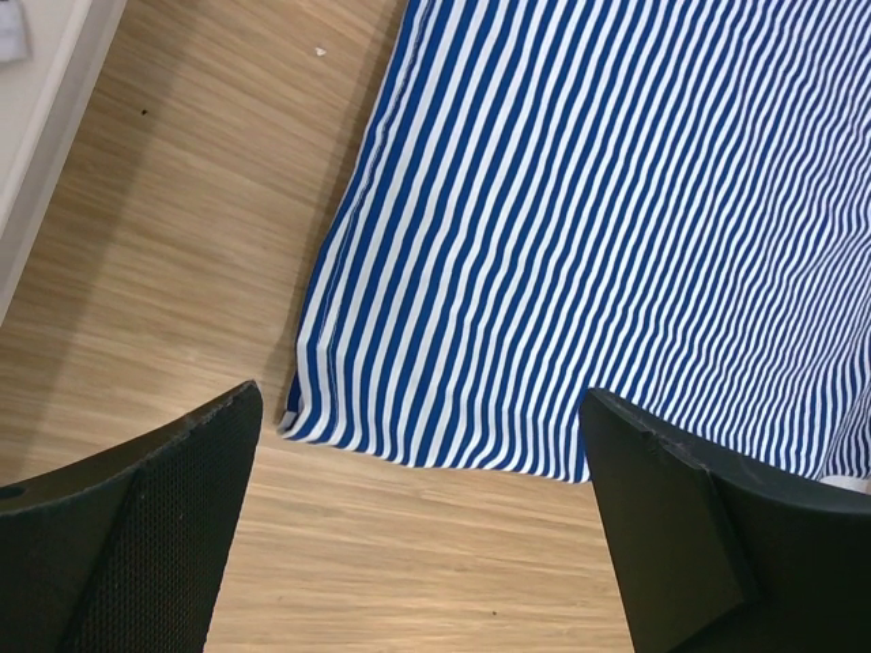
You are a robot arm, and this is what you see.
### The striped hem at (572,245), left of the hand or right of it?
right

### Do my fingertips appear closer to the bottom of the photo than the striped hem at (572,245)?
yes

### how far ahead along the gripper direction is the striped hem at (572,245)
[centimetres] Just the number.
13.2

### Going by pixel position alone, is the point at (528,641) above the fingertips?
no

